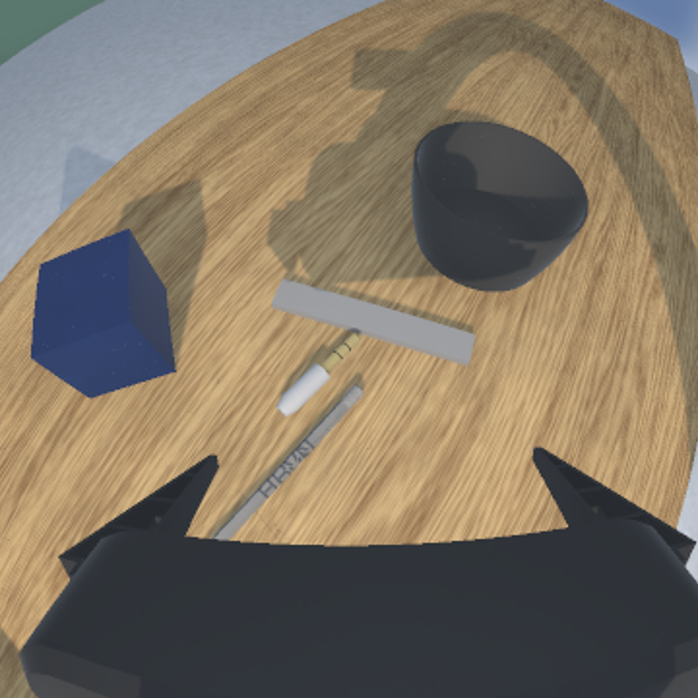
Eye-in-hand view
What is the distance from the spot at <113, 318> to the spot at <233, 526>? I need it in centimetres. 12.2 centimetres.
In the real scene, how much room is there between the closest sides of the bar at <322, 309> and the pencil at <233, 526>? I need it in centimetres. 3.4 centimetres.
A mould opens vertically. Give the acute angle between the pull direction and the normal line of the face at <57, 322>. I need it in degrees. 0 deg.
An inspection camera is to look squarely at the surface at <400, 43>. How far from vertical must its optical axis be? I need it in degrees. 0 deg.
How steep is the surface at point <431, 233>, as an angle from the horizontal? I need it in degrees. 81 deg.
